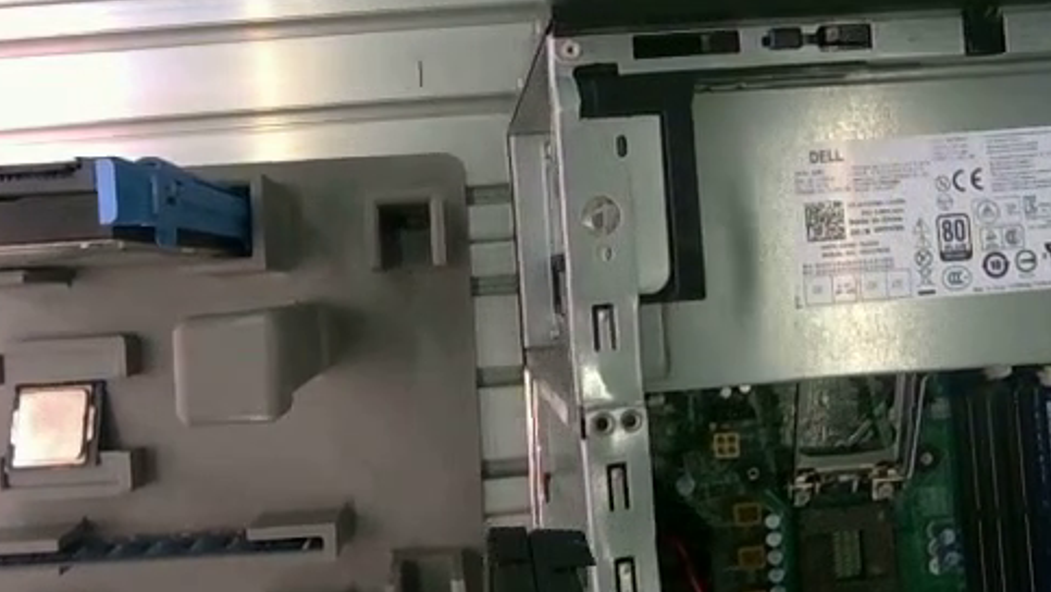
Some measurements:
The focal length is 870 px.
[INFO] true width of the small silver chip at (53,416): 0.03 meters
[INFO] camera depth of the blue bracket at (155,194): 0.23 meters
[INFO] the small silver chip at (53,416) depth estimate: 0.36 meters
